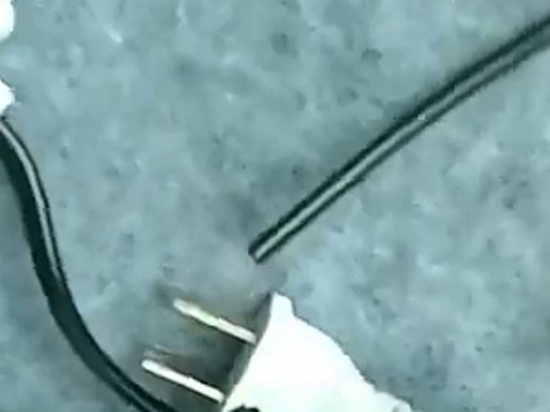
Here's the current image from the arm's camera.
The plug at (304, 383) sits 5.3 inches from the camera.
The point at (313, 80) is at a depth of 5.1 inches.
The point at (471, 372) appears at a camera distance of 5.7 inches.
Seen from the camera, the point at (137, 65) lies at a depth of 5.1 inches.
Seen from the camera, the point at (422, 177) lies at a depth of 5.3 inches.
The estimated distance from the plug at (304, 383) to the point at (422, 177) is 1.5 inches.
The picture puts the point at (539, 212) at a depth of 5.3 inches.
